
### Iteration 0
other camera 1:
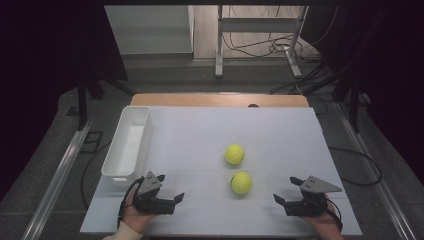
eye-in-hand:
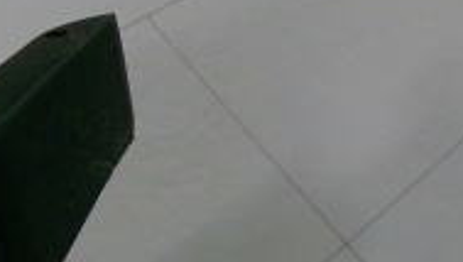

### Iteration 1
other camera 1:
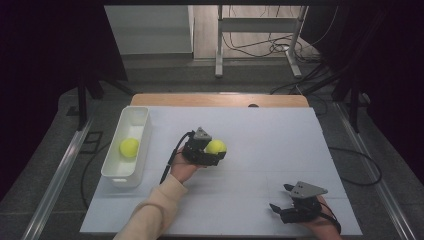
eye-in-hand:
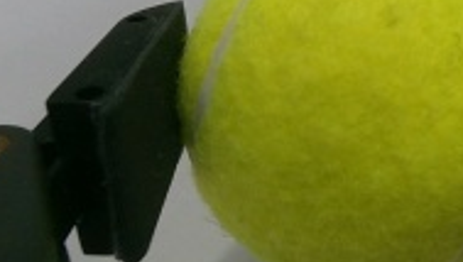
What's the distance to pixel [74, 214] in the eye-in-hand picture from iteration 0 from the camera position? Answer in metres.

The camera is 0.084m from pixel [74, 214] in the eye-in-hand picture from iteration 0.

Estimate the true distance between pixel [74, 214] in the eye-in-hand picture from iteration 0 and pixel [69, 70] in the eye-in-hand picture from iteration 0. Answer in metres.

About 0.021m, straight-line.

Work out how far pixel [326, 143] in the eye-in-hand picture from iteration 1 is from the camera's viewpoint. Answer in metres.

I'd say 0.072m.

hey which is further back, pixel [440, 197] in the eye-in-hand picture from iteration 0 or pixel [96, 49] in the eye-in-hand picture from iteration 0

Pixel [440, 197] in the eye-in-hand picture from iteration 0 is the farther one.

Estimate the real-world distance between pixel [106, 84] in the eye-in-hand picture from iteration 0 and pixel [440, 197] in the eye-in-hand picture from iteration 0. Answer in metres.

Around 0.089m.

